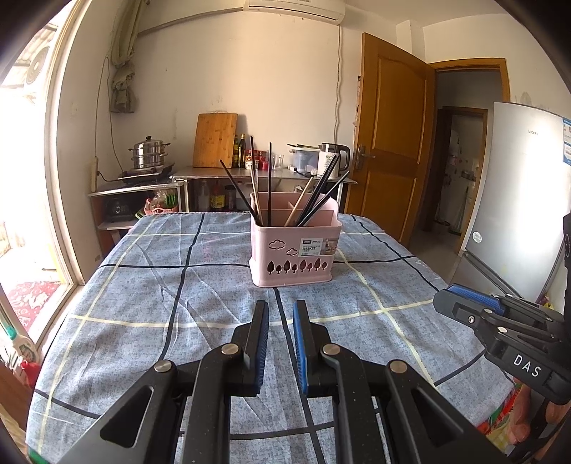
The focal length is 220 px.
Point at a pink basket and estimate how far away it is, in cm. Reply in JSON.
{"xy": [286, 255], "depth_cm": 35.7}
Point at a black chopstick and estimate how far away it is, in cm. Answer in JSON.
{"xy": [256, 220], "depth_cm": 34.2}
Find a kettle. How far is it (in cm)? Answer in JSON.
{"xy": [328, 149], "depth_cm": 128.0}
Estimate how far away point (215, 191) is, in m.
1.558
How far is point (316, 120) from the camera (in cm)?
155.8
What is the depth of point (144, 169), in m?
1.142
